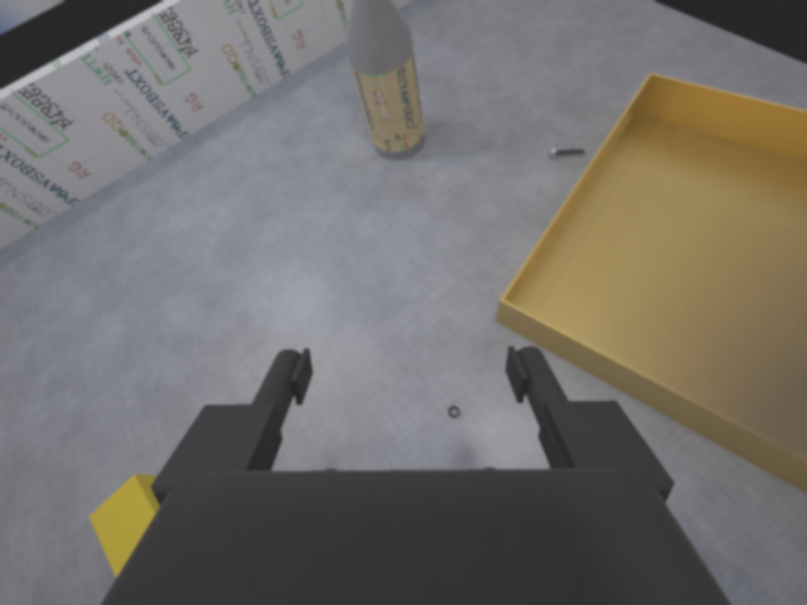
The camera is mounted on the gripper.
Before approaching the block at column 125, row 518, how far must I move horizontally and vertically to be lined up?
=> Left 241 mm, then down 226 mm
Before approaching the bottle at column 386, row 77, how far must I move horizontally and vertically to be lined up?
=> Left 21 mm, then up 114 mm
Before approaching the bolt at column 565, row 151, how far must I move horizontally and vertically to be lined up?
=> Right 183 mm, then up 41 mm
Before approaching the surface at column 581, row 391, how far must I move horizontally and vertically to be lined up?
=> Right 154 mm, then down 134 mm
